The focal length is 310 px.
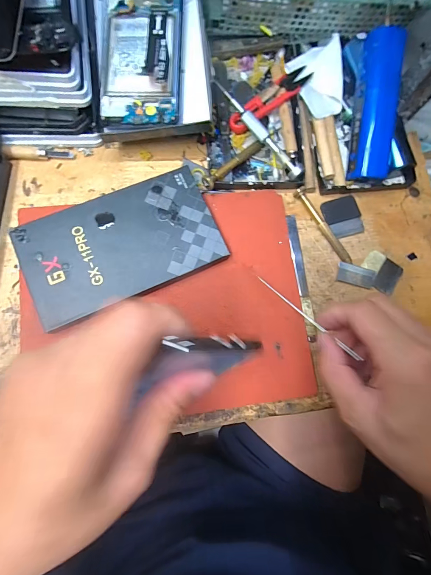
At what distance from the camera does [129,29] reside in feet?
0.912

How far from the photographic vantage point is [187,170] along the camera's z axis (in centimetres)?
29.9

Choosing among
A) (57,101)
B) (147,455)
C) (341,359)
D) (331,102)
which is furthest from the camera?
(331,102)

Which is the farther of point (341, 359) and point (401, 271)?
point (401, 271)

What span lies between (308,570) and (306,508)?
64 millimetres

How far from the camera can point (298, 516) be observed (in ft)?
1.150

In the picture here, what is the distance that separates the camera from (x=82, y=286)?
0.881ft

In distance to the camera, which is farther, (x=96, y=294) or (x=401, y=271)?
(x=401, y=271)

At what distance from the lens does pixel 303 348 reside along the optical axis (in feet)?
0.956

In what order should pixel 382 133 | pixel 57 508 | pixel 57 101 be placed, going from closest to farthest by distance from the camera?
pixel 57 508 → pixel 57 101 → pixel 382 133

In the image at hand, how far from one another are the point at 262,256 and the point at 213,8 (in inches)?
9.87

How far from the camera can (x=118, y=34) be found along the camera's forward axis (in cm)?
27.7

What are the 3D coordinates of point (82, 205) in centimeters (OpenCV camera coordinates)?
(-12.0, -7.4, 28.3)

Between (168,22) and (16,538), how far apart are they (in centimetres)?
37.1

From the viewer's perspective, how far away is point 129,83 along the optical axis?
27.5 centimetres

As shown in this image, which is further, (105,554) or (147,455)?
(105,554)

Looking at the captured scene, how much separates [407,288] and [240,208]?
189mm

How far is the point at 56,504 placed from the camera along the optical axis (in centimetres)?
12.5

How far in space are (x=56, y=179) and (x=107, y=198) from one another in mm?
64

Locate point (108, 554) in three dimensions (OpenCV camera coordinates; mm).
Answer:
(-121, 301, 352)

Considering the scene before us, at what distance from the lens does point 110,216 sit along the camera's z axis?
0.929ft

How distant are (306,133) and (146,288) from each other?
0.228 m

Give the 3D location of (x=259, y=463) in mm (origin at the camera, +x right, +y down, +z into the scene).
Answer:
(58, 231, 409)
